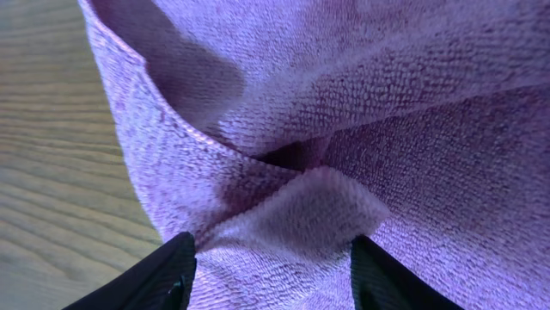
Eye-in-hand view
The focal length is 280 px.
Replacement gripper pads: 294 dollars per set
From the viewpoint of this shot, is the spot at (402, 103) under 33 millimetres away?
no
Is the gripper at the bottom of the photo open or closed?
Open
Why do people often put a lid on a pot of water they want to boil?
A lid traps heat, so the water boils sooner.
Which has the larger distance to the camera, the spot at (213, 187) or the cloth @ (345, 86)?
the spot at (213, 187)
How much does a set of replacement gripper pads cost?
294 dollars
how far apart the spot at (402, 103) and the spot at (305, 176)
39 millimetres
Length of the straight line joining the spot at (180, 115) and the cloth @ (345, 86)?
68 millimetres
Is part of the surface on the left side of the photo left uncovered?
Yes, part of the surface on the left is uncovered.
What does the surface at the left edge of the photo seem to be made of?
Wood, or something wood-like
